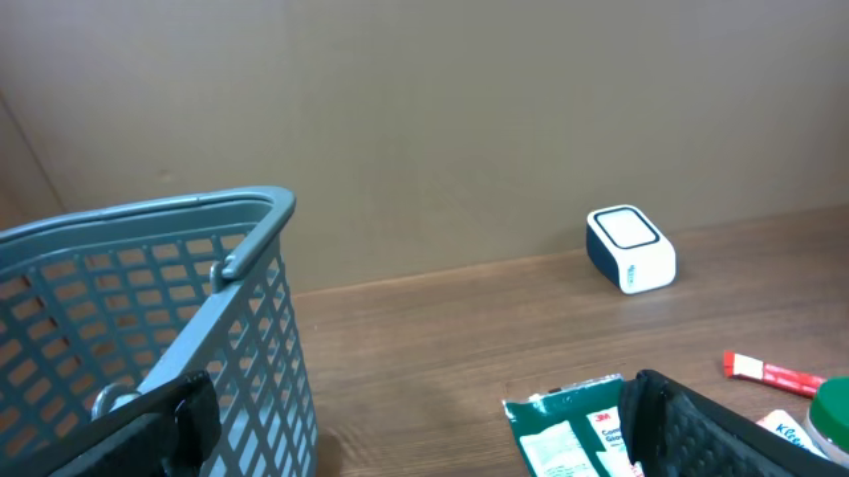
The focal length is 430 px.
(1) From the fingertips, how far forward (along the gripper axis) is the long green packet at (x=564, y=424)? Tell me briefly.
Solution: The long green packet at (x=564, y=424): 231 millimetres.
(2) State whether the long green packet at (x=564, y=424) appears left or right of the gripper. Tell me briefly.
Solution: Should be right.
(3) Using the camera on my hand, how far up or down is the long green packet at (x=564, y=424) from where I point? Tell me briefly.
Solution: Approximately 281 millimetres down.
